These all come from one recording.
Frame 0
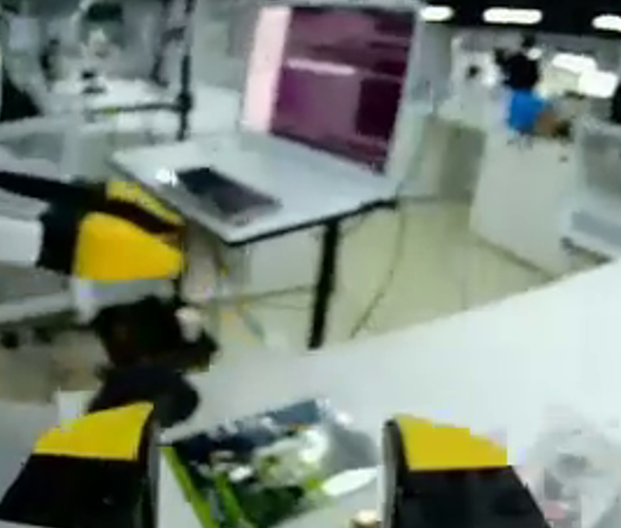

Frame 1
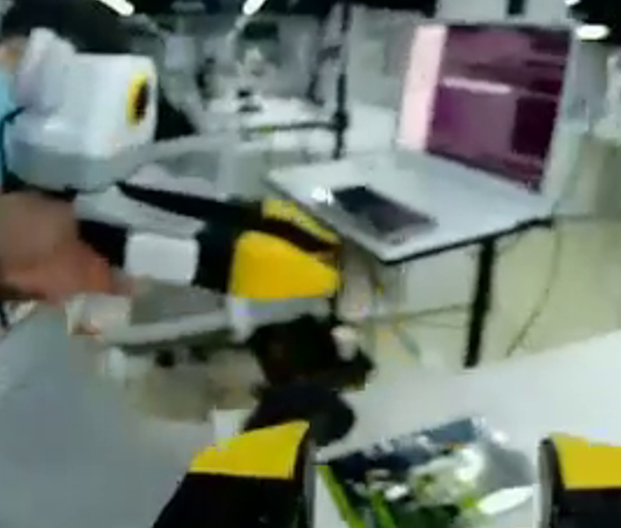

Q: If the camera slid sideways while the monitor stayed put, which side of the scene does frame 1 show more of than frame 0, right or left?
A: Left.
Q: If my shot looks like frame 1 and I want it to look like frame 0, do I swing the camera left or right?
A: Right.
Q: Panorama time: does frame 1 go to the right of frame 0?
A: No.
